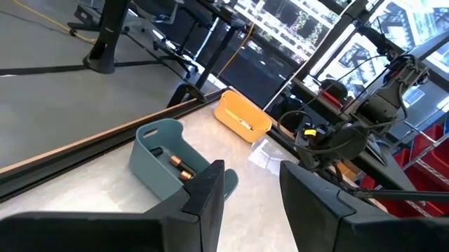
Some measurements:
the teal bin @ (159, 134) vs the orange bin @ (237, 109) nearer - The teal bin.
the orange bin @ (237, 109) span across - 0.142 meters.
